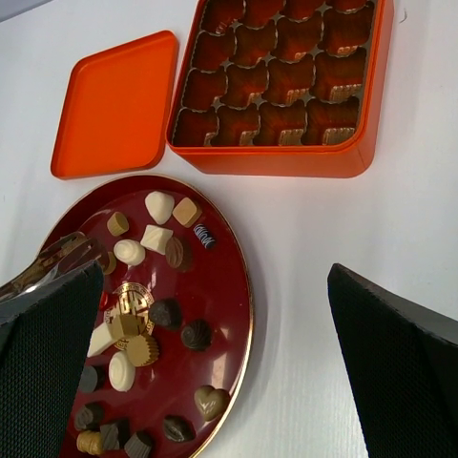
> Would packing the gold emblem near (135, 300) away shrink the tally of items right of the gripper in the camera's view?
no
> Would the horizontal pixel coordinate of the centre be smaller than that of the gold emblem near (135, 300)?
no
